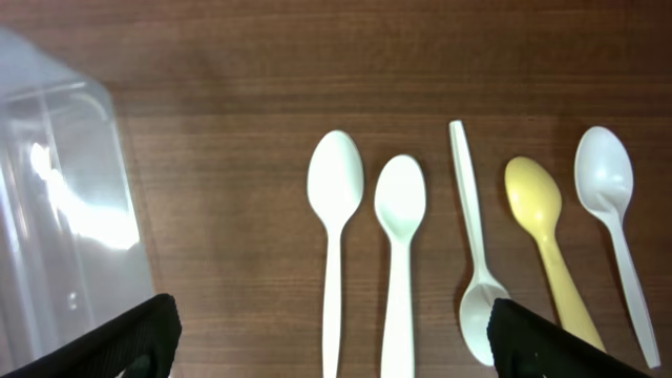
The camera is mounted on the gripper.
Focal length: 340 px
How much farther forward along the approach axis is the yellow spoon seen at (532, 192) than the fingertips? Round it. 0.13 metres
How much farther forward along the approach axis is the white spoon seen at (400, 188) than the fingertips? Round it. 0.13 metres
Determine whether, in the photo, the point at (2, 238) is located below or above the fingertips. Above
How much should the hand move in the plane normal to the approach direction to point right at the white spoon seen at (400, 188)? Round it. 0.04 metres to the right; 0.02 metres down
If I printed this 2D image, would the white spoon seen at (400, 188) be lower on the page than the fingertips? No
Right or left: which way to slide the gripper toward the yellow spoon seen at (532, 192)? Right
